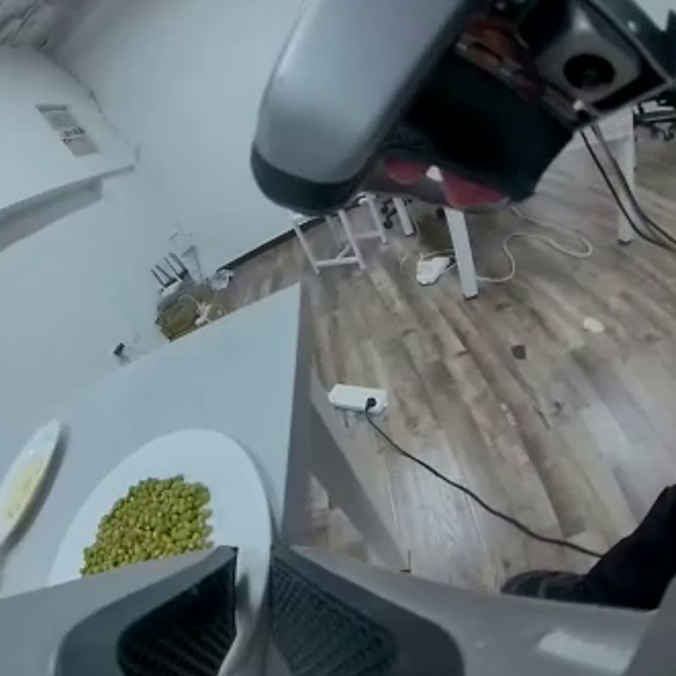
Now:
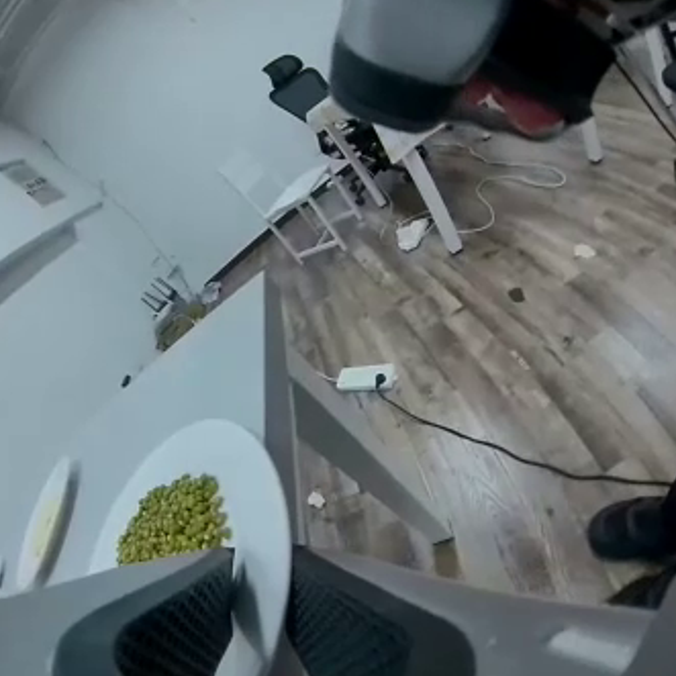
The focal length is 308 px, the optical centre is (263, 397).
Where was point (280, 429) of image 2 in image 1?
[298, 460]
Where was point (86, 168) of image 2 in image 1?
[127, 128]
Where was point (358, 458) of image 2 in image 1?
[342, 476]
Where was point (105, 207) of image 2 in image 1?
[136, 171]
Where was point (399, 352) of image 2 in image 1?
[394, 380]
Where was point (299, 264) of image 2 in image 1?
[315, 272]
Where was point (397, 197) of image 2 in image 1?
[425, 229]
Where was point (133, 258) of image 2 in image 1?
[152, 228]
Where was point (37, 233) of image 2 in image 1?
[63, 183]
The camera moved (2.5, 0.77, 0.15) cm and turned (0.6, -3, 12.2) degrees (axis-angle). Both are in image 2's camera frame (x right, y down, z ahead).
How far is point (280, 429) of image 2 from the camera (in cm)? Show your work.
Same point in image 1: (298, 460)
Lens distortion: small
With the camera's turn undone = (298, 460) rotated by (-0.6, 3, -12.2) degrees = (327, 453)
Parallax in x = 327 - 280 = 47 px
Pixels from centre = 327 - 263 = 64 px
Depth = (focal length · move right - pixels from centre · move ahead) / parallax = (308 · 2.5 - 64 · 0.15) / 47 = (770 - 9.6) / 47 = 760.4 / 47 = 16.2 cm
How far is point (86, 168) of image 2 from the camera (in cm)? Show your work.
Same point in image 1: (127, 128)
Lens distortion: too large to triangulate
Depth by eye ≈ 238.5 cm
